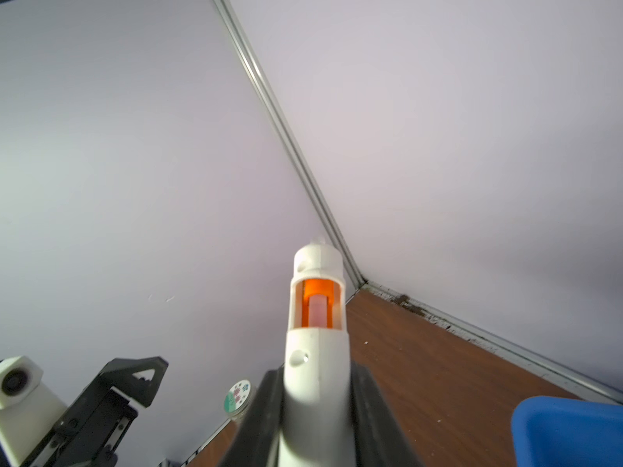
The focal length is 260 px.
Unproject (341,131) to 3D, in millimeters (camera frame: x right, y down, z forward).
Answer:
(61, -192, 532)

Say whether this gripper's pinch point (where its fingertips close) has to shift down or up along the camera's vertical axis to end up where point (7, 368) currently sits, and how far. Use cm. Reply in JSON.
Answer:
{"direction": "down", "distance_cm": 6.1}

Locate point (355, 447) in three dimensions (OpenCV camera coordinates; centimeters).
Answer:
(1.1, 5.3, 7.0)

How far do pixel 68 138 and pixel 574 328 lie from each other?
3.008 ft

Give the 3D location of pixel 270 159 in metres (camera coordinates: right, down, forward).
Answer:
(-0.112, -0.186, 0.702)

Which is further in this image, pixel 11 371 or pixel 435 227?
pixel 435 227

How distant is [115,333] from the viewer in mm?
594

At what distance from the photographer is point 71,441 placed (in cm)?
24.4

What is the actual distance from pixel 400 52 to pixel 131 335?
0.753 metres

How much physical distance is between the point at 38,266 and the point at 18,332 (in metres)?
0.132

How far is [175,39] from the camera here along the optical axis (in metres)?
0.563

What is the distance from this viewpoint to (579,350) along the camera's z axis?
39.7 cm

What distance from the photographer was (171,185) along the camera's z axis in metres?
0.602

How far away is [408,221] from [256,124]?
1.428ft

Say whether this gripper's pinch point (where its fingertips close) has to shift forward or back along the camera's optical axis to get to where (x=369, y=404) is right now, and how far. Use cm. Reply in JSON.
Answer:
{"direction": "back", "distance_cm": 2.4}

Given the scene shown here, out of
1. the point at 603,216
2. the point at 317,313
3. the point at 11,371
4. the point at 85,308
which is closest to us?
the point at 317,313

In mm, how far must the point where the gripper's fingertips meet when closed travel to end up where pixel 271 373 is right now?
15

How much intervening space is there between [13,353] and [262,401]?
75.7 cm

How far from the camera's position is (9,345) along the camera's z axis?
0.506 metres

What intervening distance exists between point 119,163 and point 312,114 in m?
0.427

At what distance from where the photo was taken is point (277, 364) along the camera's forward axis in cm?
80.5

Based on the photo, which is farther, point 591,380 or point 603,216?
point 591,380

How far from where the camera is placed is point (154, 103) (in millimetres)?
562

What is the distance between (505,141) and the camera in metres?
0.310

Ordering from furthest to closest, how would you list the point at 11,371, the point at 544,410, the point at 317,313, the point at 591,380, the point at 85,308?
1. the point at 85,308
2. the point at 591,380
3. the point at 544,410
4. the point at 11,371
5. the point at 317,313

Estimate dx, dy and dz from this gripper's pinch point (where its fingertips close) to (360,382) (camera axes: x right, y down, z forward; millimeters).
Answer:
(17, -9, -16)

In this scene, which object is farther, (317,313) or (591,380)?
(591,380)
